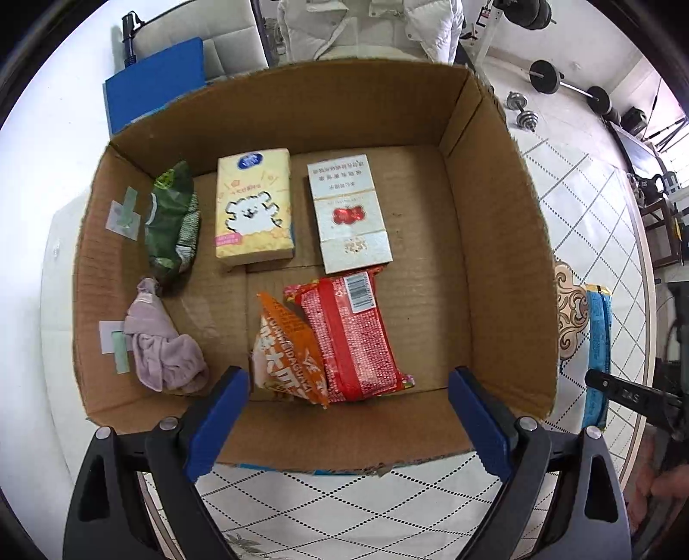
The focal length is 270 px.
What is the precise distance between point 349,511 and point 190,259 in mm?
298

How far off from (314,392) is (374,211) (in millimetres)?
150

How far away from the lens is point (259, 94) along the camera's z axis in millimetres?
155

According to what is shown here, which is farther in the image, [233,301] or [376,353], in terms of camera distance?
[233,301]

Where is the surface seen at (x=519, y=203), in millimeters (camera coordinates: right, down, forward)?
(108, -56, 133)

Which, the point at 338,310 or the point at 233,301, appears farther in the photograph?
the point at 233,301

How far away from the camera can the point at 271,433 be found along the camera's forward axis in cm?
14.4

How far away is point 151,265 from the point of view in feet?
0.591

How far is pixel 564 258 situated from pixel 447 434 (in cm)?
25.3

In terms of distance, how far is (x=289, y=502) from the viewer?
0.204 metres

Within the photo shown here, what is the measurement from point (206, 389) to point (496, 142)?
0.318 meters

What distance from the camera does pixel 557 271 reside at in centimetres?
22.6

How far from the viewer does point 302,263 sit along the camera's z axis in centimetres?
23.0

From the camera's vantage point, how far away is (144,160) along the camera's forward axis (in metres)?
0.184

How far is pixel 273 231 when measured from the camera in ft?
0.621

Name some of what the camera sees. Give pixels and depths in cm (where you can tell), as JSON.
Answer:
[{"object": "pink cloth", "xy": [163, 345], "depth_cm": 18.1}, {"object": "white pack", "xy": [348, 214], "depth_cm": 21.4}, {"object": "yellow tissue pack", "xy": [253, 206], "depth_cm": 18.8}, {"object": "red packet", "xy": [352, 335], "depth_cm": 18.7}, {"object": "orange packet", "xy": [289, 350], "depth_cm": 15.7}, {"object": "chair", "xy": [370, 25]}]

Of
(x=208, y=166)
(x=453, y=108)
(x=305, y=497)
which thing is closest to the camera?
(x=453, y=108)

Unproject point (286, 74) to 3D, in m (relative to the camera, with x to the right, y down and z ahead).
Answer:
(-0.045, -0.159, 0.140)
